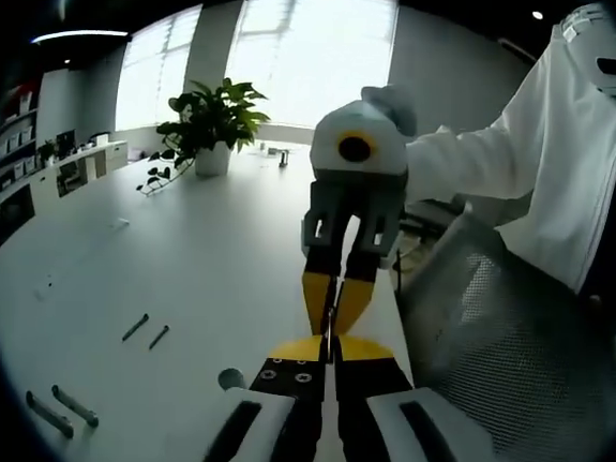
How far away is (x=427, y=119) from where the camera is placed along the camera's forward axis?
189.0 cm

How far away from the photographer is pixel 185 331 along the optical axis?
21.9 cm

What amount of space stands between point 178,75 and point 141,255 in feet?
10.167

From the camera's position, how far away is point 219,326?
0.237 m

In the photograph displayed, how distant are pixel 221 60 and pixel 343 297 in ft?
9.406

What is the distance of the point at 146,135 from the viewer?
2.465m

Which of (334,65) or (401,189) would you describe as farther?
(334,65)

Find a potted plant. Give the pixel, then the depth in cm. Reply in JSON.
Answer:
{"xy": [213, 124], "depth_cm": 65.1}

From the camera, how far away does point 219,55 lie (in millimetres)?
1886

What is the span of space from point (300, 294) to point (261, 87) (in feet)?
8.135

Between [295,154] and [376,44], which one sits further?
[376,44]

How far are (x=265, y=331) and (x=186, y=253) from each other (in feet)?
0.682

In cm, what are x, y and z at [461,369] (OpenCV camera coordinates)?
(16.4, 15.2, 17.1)

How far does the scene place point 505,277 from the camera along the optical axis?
0.584 feet

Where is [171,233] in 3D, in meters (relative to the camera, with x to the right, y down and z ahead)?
(-0.275, 0.003, 0.398)

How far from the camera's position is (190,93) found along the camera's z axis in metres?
0.586

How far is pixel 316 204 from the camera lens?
18.9 cm

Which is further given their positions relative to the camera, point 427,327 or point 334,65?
point 334,65
